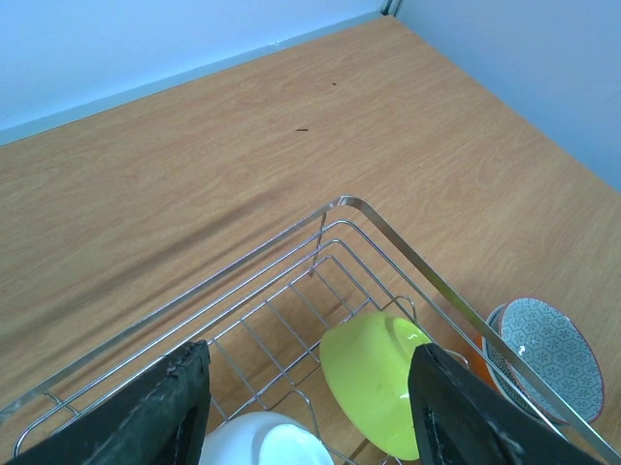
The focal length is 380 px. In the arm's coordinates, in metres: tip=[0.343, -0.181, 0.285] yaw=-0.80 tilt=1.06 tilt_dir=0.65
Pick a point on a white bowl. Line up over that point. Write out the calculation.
White bowl: at (259, 438)
Where the gripper would land: (250, 433)
Error right in the picture ≈ 0.006 m
Error up in the picture ≈ -0.003 m
Picture right, in the arm's axes = (cos(yaw), sin(yaw)) = (cos(-0.80), sin(-0.80)) = (0.697, -0.717)
Picture up, in the arm's axes = (-sin(yaw), cos(yaw)) = (0.717, 0.697)
Move = error right × picture right + error up × picture up = 0.006 × (0.697, -0.717) + (-0.003) × (0.717, 0.697) = (0.002, -0.006) m
New position = tip + move = (0.343, -0.181) + (0.002, -0.006) = (0.345, -0.187) m
Distance to move = √(0.002² + (-0.006)²) = 0.006 m
Lined up already (within 0.02 m)? 0.006 < 0.02, so yes
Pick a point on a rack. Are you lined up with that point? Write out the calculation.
Rack: at (347, 266)
Where the gripper would land: (250, 433)
Error right in the picture ≈ 0.102 m
Error up in the picture ≈ 0.184 m
Picture right, in the arm's axes = (cos(yaw), sin(yaw)) = (cos(-0.80), sin(-0.80)) = (0.697, -0.717)
Picture up, in the arm's axes = (-sin(yaw), cos(yaw)) = (0.717, 0.697)
Move = error right × picture right + error up × picture up = 0.102 × (0.697, -0.717) + 0.184 × (0.717, 0.697) = (0.203, 0.055) m
New position = tip + move = (0.343, -0.181) + (0.203, 0.055) = (0.546, -0.126) m
Distance to move = √(0.203² + 0.055²) = 0.210 m
Lined up (within 0.02 m)? 0.210 ≥ 0.02, so no
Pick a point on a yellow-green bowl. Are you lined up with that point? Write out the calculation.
Yellow-green bowl: at (367, 351)
Where the gripper would land: (250, 433)
Error right in the picture ≈ 0.076 m
Error up in the picture ≈ 0.053 m
Picture right, in the arm's axes = (cos(yaw), sin(yaw)) = (cos(-0.80), sin(-0.80)) = (0.697, -0.717)
Picture up, in the arm's axes = (-sin(yaw), cos(yaw)) = (0.717, 0.697)
Move = error right × picture right + error up × picture up = 0.076 × (0.697, -0.717) + 0.053 × (0.717, 0.697) = (0.091, -0.018) m
New position = tip + move = (0.343, -0.181) + (0.091, -0.018) = (0.434, -0.199) m
Distance to move = √(0.091² + (-0.018)²) = 0.093 m
Lined up (within 0.02 m)? 0.093 ≥ 0.02, so no
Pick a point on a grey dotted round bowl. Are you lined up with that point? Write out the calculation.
Grey dotted round bowl: at (534, 328)
Where the gripper would land: (250, 433)
Error right in the picture ≈ 0.292 m
Error up in the picture ≈ 0.115 m
Picture right, in the arm's axes = (cos(yaw), sin(yaw)) = (cos(-0.80), sin(-0.80)) = (0.697, -0.717)
Picture up, in the arm's axes = (-sin(yaw), cos(yaw)) = (0.717, 0.697)
Move = error right × picture right + error up × picture up = 0.292 × (0.697, -0.717) + 0.115 × (0.717, 0.697) = (0.286, -0.129) m
New position = tip + move = (0.343, -0.181) + (0.286, -0.129) = (0.629, -0.310) m
Distance to move = √(0.286² + (-0.129)²) = 0.314 m
Lined up (within 0.02 m)? 0.314 ≥ 0.02, so no
